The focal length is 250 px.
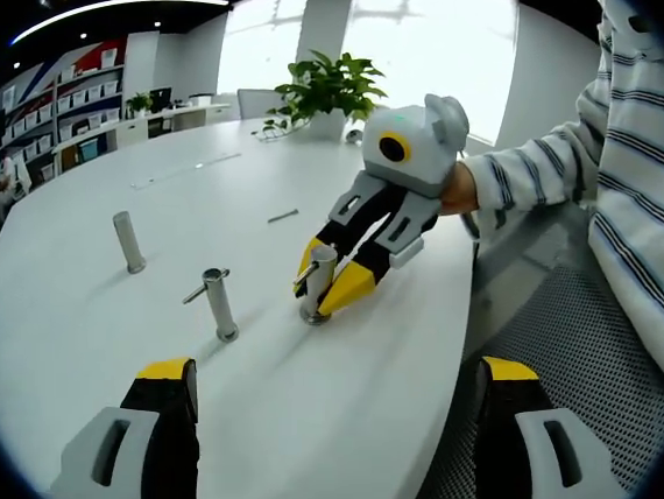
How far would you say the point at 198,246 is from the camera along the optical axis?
0.26 m

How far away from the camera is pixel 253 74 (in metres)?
2.85

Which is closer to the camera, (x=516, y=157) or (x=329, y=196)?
(x=516, y=157)

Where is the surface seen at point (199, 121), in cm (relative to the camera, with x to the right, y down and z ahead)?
(-173.4, -168.7, 257.9)

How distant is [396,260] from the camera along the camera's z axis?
18.2 cm

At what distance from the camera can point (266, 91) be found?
1.28m

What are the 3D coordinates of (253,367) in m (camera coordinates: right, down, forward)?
(-0.057, 0.086, 0.158)

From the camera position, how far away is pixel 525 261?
0.811 feet

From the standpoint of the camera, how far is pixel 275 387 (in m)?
0.15

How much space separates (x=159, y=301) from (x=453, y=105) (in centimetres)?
30.3

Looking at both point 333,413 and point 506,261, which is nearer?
point 333,413

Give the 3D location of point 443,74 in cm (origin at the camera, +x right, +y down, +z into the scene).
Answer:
(107.8, -171.6, 176.5)

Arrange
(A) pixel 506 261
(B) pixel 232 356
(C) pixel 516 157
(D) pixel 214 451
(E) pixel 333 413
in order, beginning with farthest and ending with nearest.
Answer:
(A) pixel 506 261 → (C) pixel 516 157 → (B) pixel 232 356 → (E) pixel 333 413 → (D) pixel 214 451

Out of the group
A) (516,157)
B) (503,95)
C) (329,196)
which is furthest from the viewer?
(503,95)

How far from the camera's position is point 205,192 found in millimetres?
373

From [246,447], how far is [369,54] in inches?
115.69

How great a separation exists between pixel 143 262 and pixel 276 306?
6.51 inches

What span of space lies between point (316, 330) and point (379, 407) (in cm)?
8.1

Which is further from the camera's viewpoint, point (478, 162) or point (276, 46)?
point (276, 46)

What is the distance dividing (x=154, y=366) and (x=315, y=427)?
0.11 meters

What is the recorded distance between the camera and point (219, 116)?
8.716 feet

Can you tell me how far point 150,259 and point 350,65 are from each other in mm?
875

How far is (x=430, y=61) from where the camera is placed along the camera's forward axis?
69.10 inches
